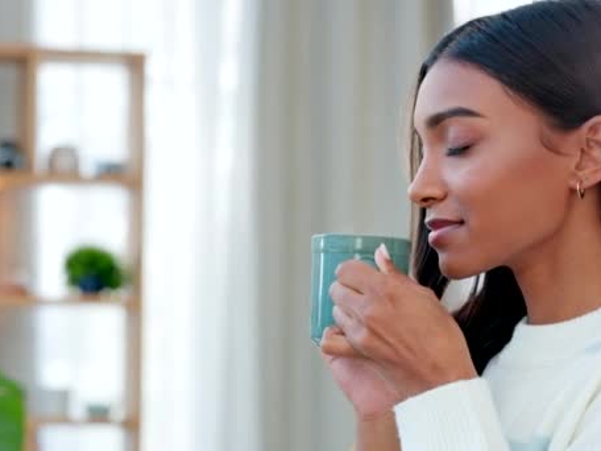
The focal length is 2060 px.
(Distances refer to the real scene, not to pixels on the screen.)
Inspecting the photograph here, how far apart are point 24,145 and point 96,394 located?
0.85m

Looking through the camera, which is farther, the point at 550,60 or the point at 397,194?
the point at 397,194

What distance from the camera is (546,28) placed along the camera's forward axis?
1.42 metres

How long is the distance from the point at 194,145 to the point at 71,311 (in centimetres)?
68

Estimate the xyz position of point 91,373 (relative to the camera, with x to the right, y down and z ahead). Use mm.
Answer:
(-672, 477, 6617)

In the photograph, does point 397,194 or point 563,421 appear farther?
point 397,194

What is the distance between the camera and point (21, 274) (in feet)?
21.0

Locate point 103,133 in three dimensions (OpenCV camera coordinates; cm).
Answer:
(-64, -30, 670)

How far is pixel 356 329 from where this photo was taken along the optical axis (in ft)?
4.72

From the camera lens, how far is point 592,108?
141cm

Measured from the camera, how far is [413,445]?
1379mm

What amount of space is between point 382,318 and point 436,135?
0.43 feet

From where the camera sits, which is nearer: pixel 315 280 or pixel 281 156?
pixel 315 280

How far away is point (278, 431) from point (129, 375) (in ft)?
2.16

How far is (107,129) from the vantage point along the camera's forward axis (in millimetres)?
6708

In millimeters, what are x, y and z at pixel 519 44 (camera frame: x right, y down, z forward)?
(151, -125, 1420)

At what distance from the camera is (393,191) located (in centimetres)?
667

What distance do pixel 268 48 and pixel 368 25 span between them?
0.34 metres

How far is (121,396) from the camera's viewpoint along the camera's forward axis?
6457 millimetres

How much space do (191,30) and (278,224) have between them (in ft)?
2.30

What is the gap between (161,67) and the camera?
6.75 metres
